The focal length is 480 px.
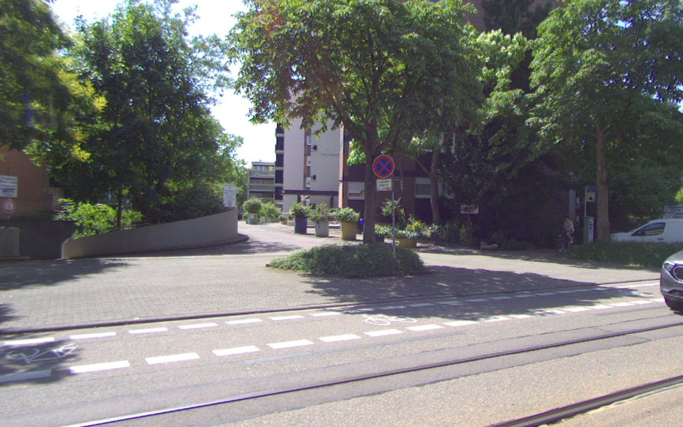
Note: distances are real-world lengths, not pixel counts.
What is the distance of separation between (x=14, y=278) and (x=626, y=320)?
38.0ft

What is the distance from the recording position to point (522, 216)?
2325 cm

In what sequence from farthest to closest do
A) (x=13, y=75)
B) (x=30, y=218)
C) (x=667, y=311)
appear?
(x=30, y=218), (x=13, y=75), (x=667, y=311)

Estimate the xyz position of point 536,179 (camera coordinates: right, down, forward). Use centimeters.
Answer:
(910, -150, 2233)

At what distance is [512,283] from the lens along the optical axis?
38.2ft

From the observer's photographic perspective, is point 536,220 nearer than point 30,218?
Yes

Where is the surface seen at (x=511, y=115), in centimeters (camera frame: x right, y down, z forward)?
(779, -431, 2204)

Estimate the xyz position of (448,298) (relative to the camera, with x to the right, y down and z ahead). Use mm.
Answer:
(2075, 1578, 9306)

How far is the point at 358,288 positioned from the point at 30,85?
1355 centimetres

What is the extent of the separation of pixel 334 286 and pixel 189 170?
18104mm

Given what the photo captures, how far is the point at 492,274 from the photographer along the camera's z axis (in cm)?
1300

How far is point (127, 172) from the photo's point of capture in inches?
806

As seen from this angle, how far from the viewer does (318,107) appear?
618 inches

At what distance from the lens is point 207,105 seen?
25928mm

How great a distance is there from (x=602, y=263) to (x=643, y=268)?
1.24m

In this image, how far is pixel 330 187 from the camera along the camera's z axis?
43.1 metres

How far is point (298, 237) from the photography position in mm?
25939

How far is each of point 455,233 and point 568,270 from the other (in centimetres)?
977

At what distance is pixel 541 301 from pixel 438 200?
2138 centimetres

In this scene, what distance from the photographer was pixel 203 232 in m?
24.0

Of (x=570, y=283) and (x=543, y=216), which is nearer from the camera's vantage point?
(x=570, y=283)

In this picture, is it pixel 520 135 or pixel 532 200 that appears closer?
pixel 520 135

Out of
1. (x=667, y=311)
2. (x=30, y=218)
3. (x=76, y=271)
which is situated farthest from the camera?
(x=30, y=218)
